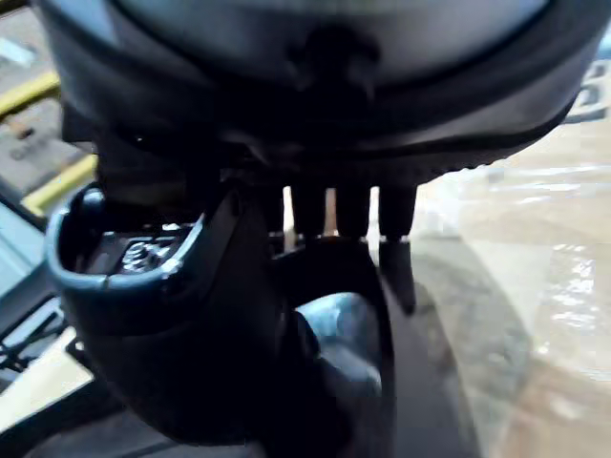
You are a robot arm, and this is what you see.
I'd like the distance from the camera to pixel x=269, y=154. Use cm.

6.2 cm

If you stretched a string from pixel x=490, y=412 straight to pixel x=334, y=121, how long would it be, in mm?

95 mm

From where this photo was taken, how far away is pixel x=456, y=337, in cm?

10.1 cm

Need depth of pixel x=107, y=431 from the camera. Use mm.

131 mm

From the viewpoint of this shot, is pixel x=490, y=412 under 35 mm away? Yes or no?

no

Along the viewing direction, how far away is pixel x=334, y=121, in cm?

5.6 cm

